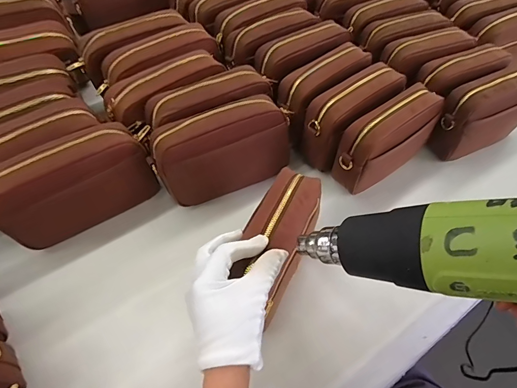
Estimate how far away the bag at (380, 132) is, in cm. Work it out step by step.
Opposite edges: (333, 177), (441, 97)
Actual size ≈ 20.9 cm
Size in pixels = √((441 - 333)² + (177 - 97)²) = 134 px
Focal length ≈ 340 px
Distance = focal length × actual size / size in pixels = 340 × 20.9 / 134 = 53.0 cm
